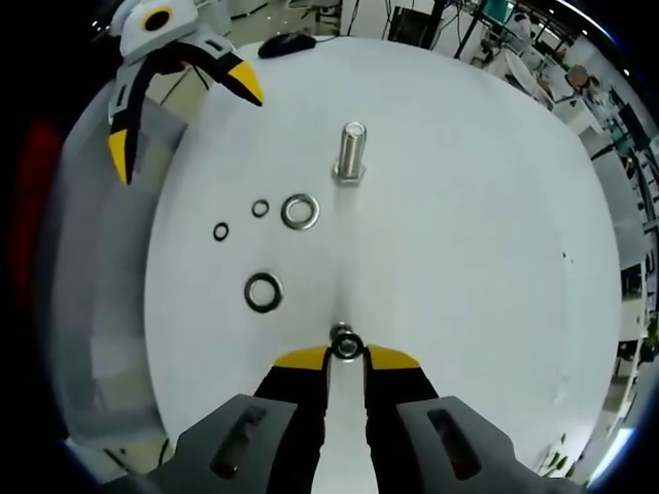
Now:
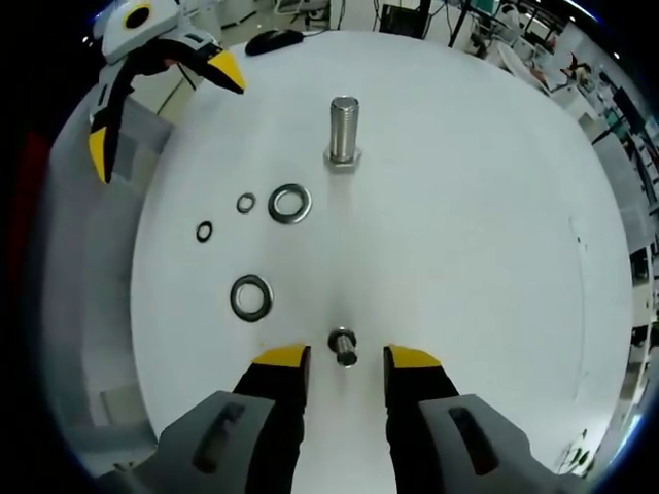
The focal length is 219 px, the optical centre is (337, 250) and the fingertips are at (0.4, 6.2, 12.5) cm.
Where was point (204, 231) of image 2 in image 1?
[220, 232]
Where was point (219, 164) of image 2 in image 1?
[234, 169]
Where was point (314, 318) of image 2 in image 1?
[319, 313]
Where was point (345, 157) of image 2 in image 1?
[351, 174]
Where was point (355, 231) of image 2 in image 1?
[357, 239]
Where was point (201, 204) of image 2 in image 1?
[217, 206]
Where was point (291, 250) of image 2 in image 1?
[301, 253]
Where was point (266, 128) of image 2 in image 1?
[279, 138]
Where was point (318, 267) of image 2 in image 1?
[324, 268]
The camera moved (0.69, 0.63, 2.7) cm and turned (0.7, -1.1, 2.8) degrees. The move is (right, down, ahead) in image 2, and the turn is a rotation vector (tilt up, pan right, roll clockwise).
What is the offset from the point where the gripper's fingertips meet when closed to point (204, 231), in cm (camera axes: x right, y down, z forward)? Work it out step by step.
Match in image 1: (220, 232)
Lens distortion: too large to triangulate
Estimated depth ≈ 16.9 cm
Right of the camera ≈ -11.9 cm
Down from the camera ≈ -1.6 cm
Offset = (right, down, depth) − fingertips = (-11.9, -1.6, 16.9) − (0.4, 6.2, 12.5) = (-12.3, -7.8, 4.4) cm
Would the fingertips close on that exact spot? no
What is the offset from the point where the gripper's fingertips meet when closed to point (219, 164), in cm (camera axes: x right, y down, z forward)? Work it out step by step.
Match in image 1: (234, 169)
Lens distortion: too large to triangulate
Estimated depth ≈ 18.8 cm
Right of the camera ≈ -12.0 cm
Down from the camera ≈ -8.8 cm
Offset = (right, down, depth) − fingertips = (-12.0, -8.8, 18.8) − (0.4, 6.2, 12.5) = (-12.4, -15.0, 6.3) cm
Would the fingertips close on that exact spot? no
